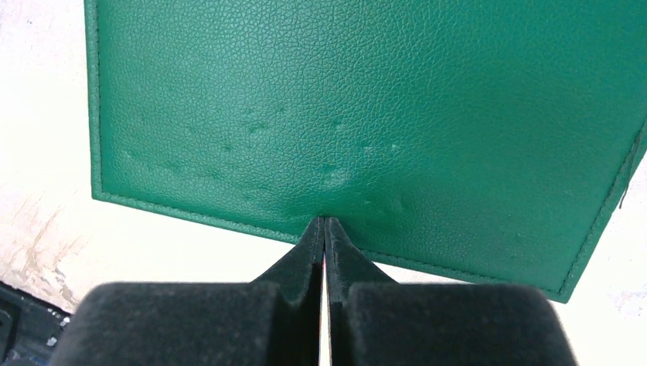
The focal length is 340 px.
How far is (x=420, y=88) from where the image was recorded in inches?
5.04

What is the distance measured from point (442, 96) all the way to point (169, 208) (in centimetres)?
12.9

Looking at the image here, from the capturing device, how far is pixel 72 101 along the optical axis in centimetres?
24.0

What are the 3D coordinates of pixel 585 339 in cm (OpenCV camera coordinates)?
(20.6, 12.3, 25.6)

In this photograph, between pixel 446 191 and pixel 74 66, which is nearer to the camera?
pixel 446 191

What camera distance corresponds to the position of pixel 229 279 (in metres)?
0.272

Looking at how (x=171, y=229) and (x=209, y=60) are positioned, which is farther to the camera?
(x=171, y=229)

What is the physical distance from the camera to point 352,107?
133mm

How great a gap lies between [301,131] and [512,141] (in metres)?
0.083

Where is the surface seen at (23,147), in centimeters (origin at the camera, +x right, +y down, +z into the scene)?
(-22.7, -2.7, 25.5)

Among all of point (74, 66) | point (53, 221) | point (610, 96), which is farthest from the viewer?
point (53, 221)

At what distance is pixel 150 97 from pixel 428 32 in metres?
0.114

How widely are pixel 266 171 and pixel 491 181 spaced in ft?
0.307

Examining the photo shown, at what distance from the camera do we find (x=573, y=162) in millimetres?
130

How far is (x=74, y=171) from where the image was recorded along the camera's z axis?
0.256m

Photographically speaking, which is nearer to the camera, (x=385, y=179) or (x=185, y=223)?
(x=385, y=179)

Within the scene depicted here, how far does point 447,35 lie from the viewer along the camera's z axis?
0.398ft

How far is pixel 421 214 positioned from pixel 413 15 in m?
0.077

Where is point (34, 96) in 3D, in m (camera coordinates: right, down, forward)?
(-0.207, -0.062, 0.242)

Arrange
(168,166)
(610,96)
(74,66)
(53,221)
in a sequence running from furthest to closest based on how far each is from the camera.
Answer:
(53,221), (74,66), (168,166), (610,96)

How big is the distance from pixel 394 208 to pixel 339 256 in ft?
0.179

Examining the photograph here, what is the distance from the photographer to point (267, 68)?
5.20 inches

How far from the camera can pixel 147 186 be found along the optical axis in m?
0.155
